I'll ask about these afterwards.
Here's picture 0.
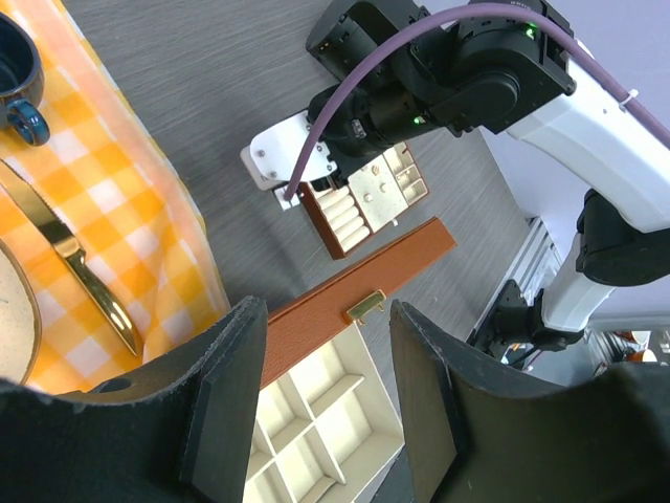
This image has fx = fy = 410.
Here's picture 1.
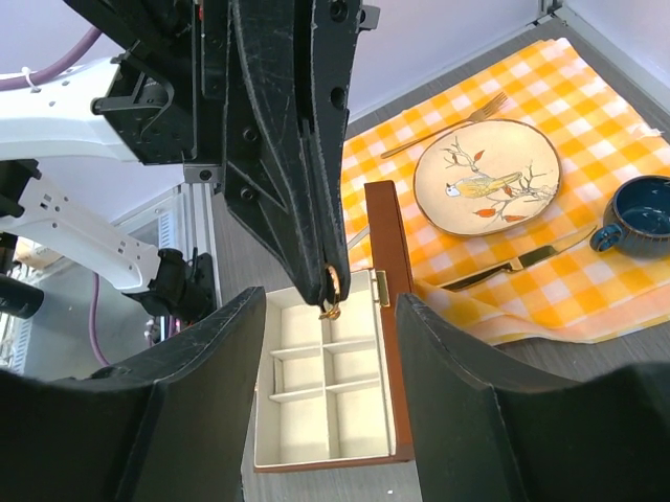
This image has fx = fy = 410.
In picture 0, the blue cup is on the left.
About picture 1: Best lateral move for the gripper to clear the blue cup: left.
